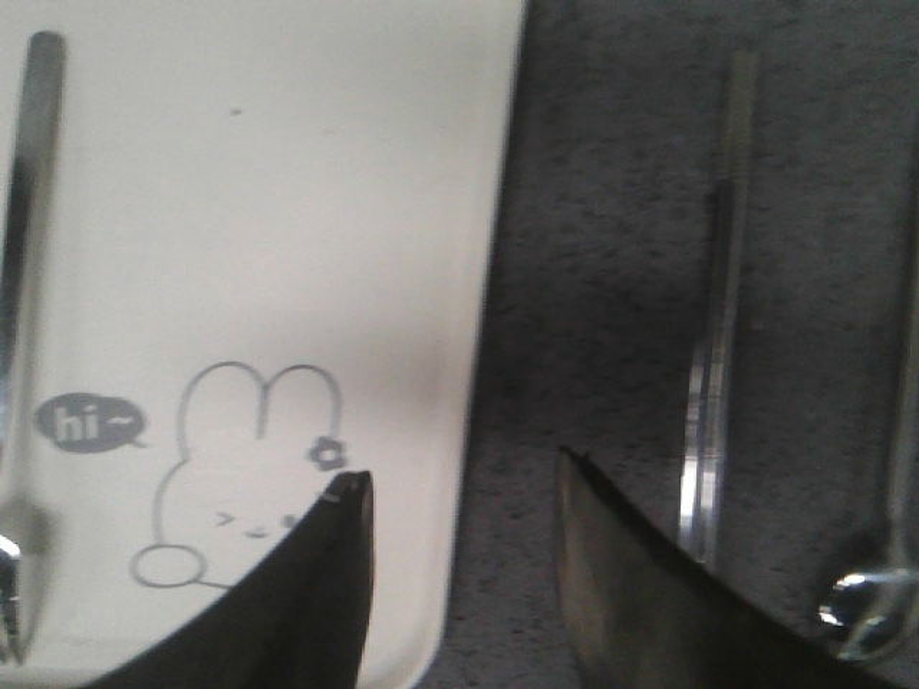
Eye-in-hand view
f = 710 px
**Question:** Should the end effector go left or right so it's aligned with the spoon @ (869, 606)? Reply in plain English.
**Answer:** Confirmed: right.

**Question:** Relative to the gripper's current aim, how far over and up or down is the thin shiny utensil @ (39, 106)? Reply in plain English.
**Answer:** 12.5 cm to the left and 5.8 cm up to line up with the thin shiny utensil @ (39, 106).

**Question:** Which vertical adjustment, up or down in the camera picture, aims the jaws straight at the spoon @ (869, 606)? Reply in plain English.
**Answer:** Down, in its own frame.

**Question:** How far does the hand need to go straight ahead to be even with the thin shiny utensil @ (39, 106)? Reply in plain English.
**Answer:** The thin shiny utensil @ (39, 106): 11.9 cm.

